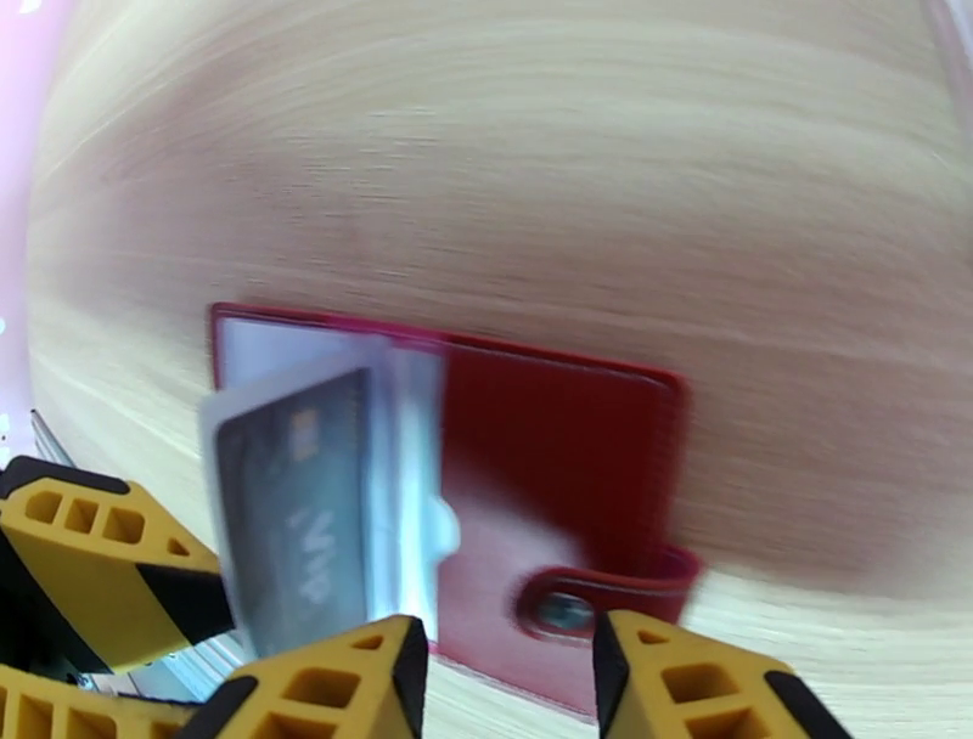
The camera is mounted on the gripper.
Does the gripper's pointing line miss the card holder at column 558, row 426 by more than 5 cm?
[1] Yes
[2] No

2

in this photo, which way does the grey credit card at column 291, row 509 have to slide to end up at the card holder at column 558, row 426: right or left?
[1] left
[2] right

2

